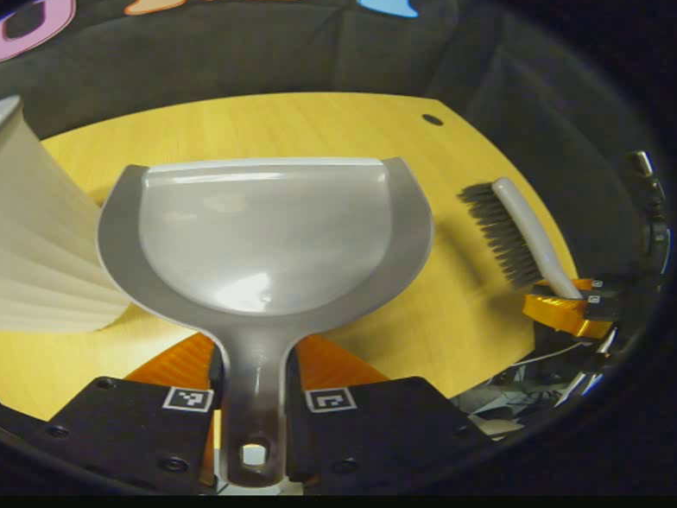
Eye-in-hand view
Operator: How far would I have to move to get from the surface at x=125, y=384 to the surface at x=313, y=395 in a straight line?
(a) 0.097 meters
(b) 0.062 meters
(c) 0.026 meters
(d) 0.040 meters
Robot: b
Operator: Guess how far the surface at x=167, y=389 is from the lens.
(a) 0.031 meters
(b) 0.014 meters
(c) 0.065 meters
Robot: c
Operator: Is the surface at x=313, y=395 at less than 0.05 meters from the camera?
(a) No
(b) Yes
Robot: a
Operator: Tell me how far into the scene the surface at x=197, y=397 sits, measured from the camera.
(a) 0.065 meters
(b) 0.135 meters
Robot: a
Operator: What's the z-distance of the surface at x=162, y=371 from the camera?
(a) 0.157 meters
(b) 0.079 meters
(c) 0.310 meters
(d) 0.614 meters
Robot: b
